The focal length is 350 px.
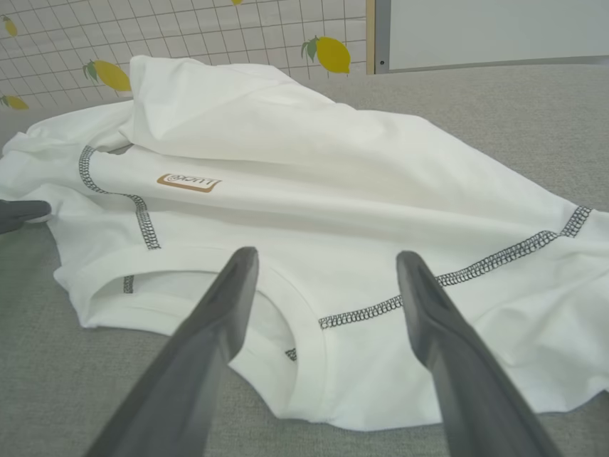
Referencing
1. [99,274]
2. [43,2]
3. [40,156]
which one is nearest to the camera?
[99,274]

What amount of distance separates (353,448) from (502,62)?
117.6cm

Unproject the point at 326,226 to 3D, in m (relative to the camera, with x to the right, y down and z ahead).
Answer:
(0.015, -0.001, 0.227)

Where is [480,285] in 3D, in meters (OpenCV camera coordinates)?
(0.098, 0.032, 0.193)

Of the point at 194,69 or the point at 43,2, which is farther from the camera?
the point at 43,2

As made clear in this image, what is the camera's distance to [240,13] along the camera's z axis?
0.806 m

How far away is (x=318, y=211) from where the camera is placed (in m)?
0.221

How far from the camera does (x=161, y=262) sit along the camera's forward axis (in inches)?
8.66

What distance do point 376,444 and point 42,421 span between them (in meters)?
0.175

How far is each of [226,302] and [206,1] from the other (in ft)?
2.990

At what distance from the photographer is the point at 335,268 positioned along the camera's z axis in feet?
0.703

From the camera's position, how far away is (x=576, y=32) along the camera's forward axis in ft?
3.067

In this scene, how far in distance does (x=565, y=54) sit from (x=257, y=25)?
34.78 inches

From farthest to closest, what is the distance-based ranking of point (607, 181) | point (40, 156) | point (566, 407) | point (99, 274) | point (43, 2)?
point (43, 2) → point (40, 156) → point (607, 181) → point (99, 274) → point (566, 407)

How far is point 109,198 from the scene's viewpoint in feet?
0.849

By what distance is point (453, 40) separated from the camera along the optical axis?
38.44 inches

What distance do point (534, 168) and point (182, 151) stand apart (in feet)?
0.895

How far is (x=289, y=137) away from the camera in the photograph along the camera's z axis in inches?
9.73

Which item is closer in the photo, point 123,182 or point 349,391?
point 349,391

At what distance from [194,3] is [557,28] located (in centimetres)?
96.3

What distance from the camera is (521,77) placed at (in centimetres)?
36.6

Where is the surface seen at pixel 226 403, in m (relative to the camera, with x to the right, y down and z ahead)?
(-0.039, 0.089, 0.179)
